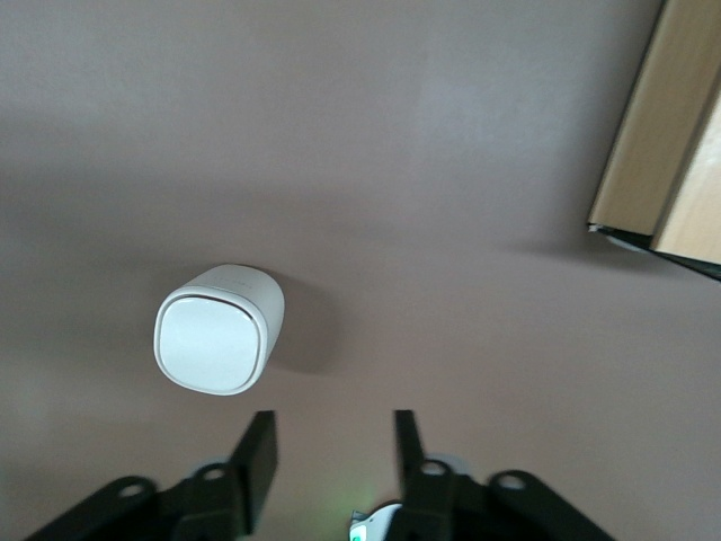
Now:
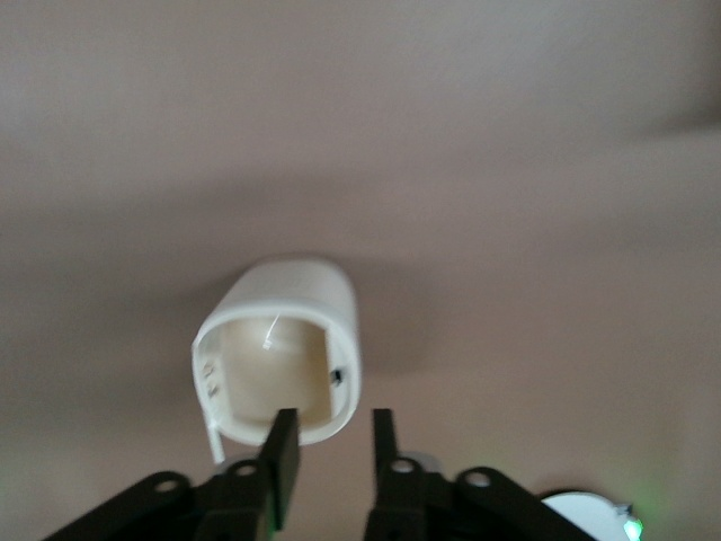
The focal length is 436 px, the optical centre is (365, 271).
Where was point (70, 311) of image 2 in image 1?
[72, 262]
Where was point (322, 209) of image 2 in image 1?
[277, 239]
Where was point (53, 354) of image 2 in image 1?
[47, 291]
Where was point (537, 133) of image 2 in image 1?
[436, 228]
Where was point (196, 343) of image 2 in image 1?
[161, 308]
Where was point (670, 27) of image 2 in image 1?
[532, 185]
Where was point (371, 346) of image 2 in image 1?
[288, 348]
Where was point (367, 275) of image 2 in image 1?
[298, 295]
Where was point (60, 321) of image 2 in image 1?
[61, 268]
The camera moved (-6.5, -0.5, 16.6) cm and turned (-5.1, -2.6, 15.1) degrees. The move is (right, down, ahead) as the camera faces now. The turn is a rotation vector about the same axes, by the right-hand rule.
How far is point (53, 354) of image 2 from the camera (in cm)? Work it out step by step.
Match in image 1: (47, 291)
Lens distortion: small
With the camera's turn undone = (47, 291) rotated by (5.1, 2.6, -15.1) degrees = (89, 329)
Parallax in x = 89 - 53 = 36 px
Pixels from centre = 89 - 365 = -276 px
Depth = (focal length × move right - pixels from centre × move ahead) / parallax = (436 × (-6.5) - (-276) × 16.6) / 36 = (-2834 - (-4581.6)) / 36 = 1747.6 / 36 = 48.5 cm
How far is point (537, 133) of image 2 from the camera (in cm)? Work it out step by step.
Match in image 1: (436, 228)
Lens distortion: small
With the camera's turn undone = (436, 228) rotated by (5.1, 2.6, -15.1) degrees = (438, 168)
Parallax in x = 438 - 537 = -99 px
Pixels from centre = 438 - 365 = 73 px
Depth = (focal length × move right - pixels from centre × move ahead) / parallax = (436 × (-6.5) - 73 × 16.6) / (-99) = (-2834 - 1211.8) / (-99) = -4045.8 / (-99) = 40.9 cm
